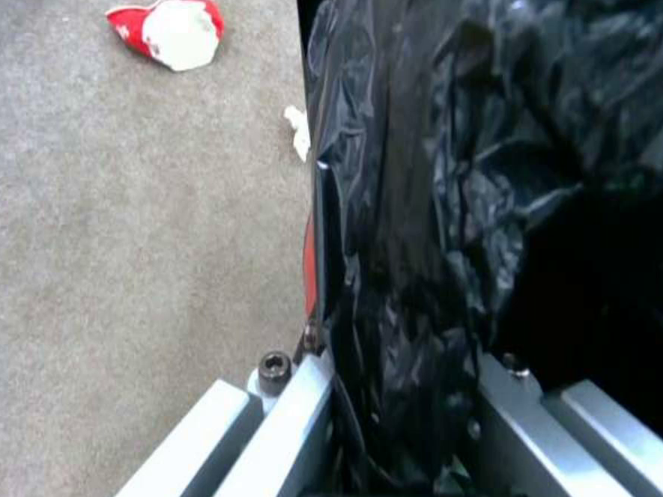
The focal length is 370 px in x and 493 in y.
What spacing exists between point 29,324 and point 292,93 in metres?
0.426

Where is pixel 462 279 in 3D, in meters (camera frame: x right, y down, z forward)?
(0.023, 0.004, 0.064)

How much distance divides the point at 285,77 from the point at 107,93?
0.267m

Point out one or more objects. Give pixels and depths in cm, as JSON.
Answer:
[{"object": "crinkly black bag", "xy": [437, 209], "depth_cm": 6.3}, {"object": "tissue", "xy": [297, 131], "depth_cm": 54.6}]

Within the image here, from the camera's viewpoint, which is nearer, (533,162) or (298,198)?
(533,162)

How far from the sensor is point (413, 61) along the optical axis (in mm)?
65

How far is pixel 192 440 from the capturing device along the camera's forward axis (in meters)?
0.071

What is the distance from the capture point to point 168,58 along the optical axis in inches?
21.27

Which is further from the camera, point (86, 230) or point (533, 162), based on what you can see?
point (86, 230)

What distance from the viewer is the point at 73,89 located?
492 millimetres

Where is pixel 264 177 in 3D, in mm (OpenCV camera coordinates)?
(-96, -77, 523)

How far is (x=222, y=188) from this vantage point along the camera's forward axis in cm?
49.5

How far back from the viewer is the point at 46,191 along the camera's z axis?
1.397 feet

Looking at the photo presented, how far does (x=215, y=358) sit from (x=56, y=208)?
231 mm

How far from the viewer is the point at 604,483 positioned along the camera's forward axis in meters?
0.062

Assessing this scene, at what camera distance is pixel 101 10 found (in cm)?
56.3

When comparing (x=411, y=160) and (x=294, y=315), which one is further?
(x=294, y=315)

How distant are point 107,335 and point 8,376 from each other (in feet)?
0.278
